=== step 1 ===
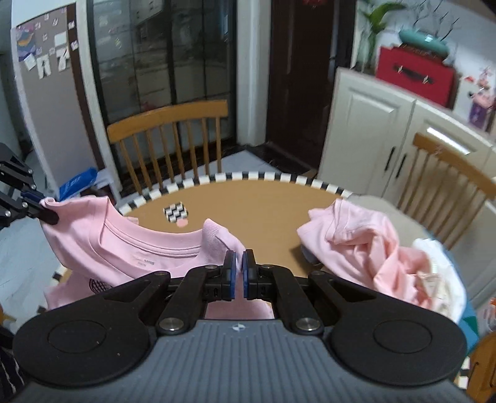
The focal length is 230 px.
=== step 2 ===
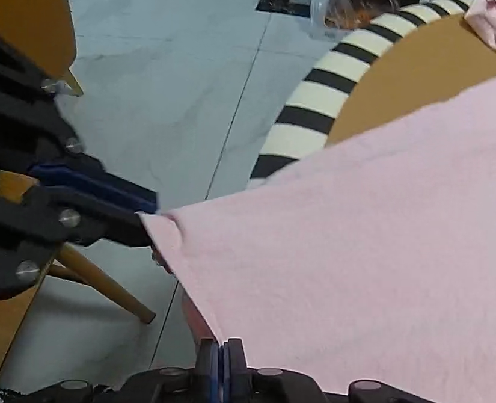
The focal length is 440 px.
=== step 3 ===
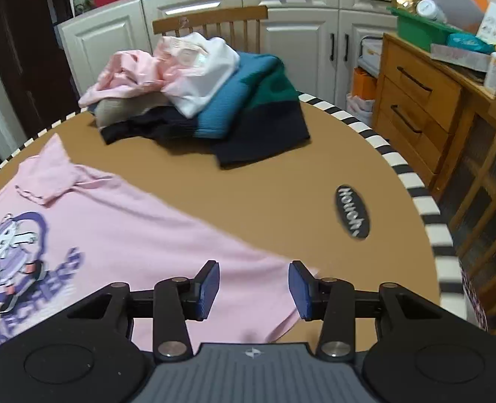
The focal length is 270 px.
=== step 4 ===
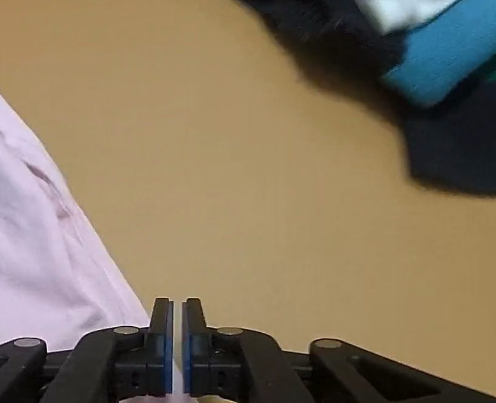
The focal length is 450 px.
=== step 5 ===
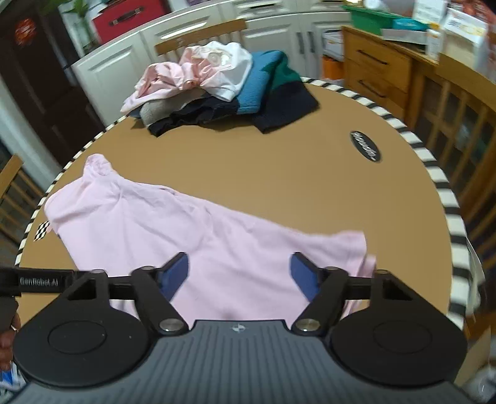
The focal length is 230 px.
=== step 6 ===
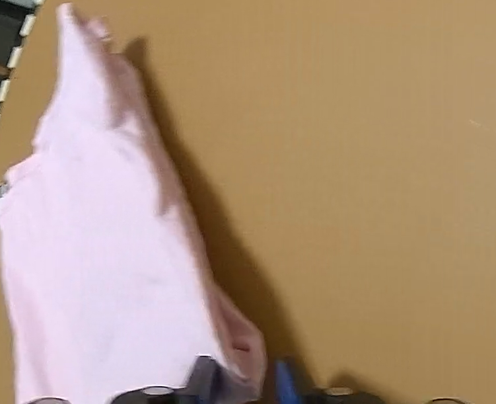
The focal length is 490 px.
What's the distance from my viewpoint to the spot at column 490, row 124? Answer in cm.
17 cm.
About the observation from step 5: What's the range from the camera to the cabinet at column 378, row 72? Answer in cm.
The camera is 68 cm from the cabinet at column 378, row 72.
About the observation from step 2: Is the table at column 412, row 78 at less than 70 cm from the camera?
Yes
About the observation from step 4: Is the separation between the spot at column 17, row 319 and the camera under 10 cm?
No
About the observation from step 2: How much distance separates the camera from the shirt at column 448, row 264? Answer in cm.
The shirt at column 448, row 264 sits about 20 cm away.
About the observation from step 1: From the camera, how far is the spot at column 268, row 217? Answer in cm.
I'd say 56 cm.
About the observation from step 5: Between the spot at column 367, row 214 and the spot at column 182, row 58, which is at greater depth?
The spot at column 182, row 58, by depth.
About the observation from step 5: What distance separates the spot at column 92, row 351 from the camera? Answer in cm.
Roughly 4 cm.
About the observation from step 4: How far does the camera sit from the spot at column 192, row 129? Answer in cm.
24 cm, roughly.
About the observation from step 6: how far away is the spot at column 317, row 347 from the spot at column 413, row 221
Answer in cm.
My estimate is 7 cm.
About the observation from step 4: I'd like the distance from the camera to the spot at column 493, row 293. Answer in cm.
Estimated at 23 cm.
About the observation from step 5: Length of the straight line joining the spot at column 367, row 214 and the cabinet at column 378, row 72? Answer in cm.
It's about 78 cm.
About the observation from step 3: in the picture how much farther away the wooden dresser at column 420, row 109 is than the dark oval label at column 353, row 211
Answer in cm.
About 38 cm further away.
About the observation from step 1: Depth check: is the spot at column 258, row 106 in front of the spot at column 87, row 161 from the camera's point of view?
No
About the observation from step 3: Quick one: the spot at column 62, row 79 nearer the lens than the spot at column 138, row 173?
No
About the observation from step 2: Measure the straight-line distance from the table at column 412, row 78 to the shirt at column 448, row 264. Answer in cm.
I'd say 14 cm.
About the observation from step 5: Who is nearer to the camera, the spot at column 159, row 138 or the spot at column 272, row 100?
The spot at column 272, row 100, by the look of it.
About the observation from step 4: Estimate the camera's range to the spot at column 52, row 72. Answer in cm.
That's 25 cm.
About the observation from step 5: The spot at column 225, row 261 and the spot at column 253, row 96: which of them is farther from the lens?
The spot at column 253, row 96 is further.
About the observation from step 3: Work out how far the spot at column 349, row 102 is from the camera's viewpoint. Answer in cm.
It's roughly 110 cm from the lens.
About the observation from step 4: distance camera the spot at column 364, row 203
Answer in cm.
24 cm, roughly.
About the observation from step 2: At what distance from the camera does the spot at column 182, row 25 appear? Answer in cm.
About 152 cm.
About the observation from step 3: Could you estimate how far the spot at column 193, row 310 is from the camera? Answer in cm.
9 cm, roughly.
